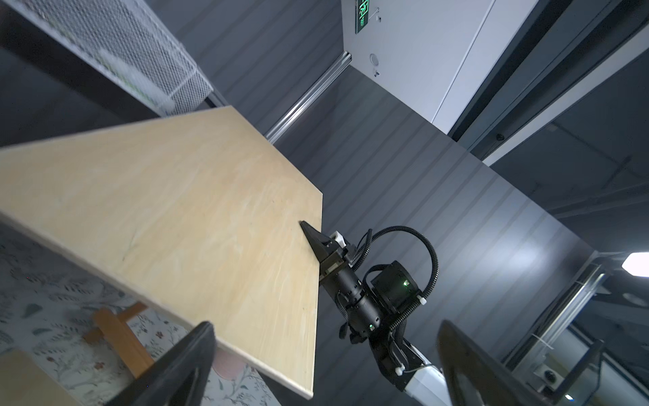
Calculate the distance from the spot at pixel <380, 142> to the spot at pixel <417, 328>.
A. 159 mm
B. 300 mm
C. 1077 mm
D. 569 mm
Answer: D. 569 mm
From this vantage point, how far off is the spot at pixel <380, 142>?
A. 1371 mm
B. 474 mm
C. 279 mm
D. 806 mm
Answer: D. 806 mm
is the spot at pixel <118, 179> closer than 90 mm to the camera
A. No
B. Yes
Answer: A. No
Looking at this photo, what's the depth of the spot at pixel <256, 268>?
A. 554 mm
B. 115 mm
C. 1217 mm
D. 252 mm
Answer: D. 252 mm
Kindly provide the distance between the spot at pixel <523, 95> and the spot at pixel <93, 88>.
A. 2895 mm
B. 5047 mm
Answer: A. 2895 mm
